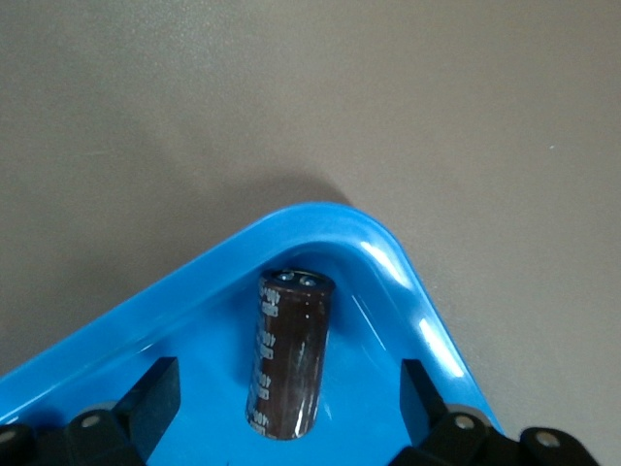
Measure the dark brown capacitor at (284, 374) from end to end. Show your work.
True size ~ 6.4 cm
Opposite edges: (275, 439), (299, 271)
Apparent size = sqrt((299 - 275)**2 + (439 - 271)**2) = 170 px
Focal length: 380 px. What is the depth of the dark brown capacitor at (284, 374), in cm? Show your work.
Depth = focal length * true size / apparent size = 380 * 6.4 / 170 = 14.3 cm
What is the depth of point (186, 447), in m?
0.17
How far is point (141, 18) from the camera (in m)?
0.14
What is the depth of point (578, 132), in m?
0.16
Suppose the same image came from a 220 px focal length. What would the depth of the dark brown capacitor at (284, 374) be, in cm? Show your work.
Depth = focal length * true size / apparent size = 220 * 6.4 / 170 = 8.3 cm
